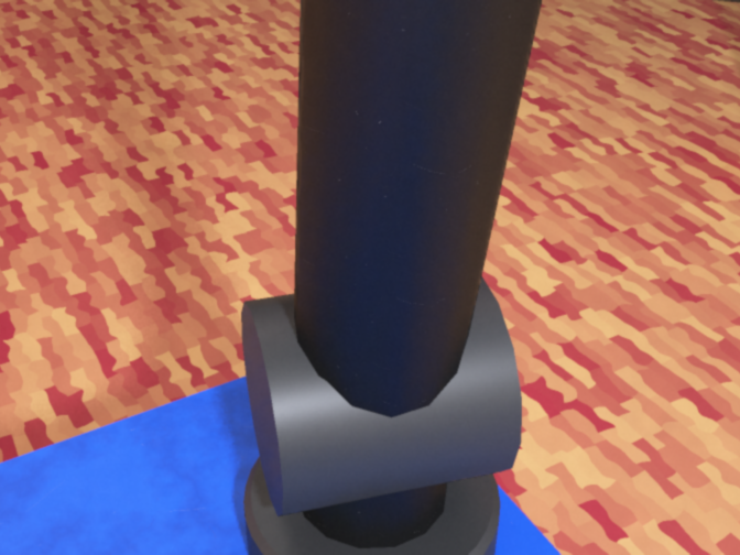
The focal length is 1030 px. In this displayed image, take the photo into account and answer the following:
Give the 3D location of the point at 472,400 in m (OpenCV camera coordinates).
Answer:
(0.046, 0.054, 0.458)

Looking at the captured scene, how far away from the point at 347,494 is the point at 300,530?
0.063 meters

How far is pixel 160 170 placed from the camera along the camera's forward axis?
2.084m

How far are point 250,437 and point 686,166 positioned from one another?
5.539ft

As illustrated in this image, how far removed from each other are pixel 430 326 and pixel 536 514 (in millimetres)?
1013

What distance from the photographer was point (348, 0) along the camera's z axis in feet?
1.002

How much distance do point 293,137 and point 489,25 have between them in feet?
6.299

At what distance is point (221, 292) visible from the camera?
1749mm

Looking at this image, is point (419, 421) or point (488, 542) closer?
point (419, 421)

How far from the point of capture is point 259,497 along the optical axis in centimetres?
53.5

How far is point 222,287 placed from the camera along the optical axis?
1.759m

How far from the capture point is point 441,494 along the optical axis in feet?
1.695

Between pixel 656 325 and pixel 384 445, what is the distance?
4.328 feet

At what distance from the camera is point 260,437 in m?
0.510

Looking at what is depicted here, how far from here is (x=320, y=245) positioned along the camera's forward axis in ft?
1.272

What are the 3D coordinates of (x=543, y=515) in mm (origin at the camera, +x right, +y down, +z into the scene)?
(228, 313, 1358)

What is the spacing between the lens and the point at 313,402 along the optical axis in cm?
44.2

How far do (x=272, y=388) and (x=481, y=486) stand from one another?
15.8cm

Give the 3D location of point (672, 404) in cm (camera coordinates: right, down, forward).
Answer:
(44.7, 18.8, 153.6)
